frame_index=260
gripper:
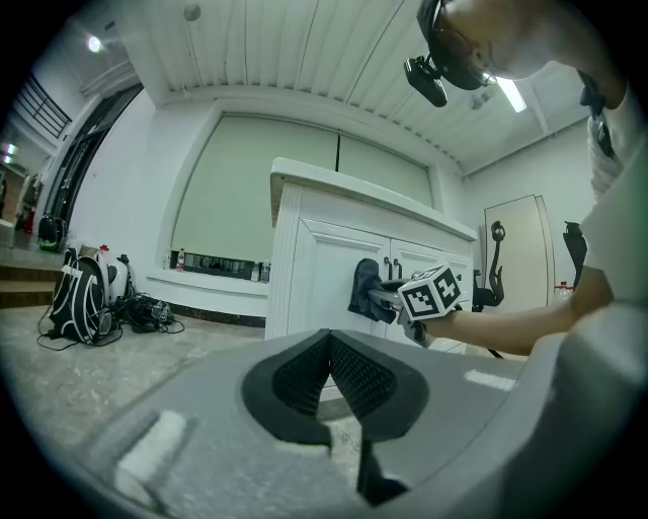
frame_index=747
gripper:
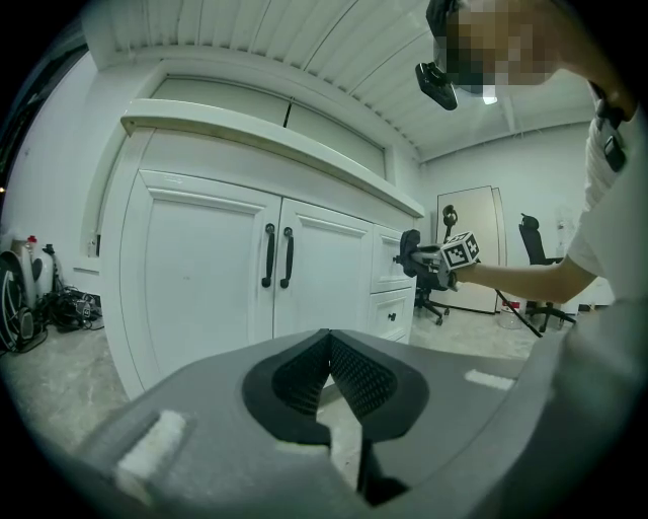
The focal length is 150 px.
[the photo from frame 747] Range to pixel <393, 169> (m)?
about 2.15 metres
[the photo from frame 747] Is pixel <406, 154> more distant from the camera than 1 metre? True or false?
true
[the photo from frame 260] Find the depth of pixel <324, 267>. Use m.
about 0.37 metres
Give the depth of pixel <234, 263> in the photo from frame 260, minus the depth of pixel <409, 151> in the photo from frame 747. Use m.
-0.92 metres
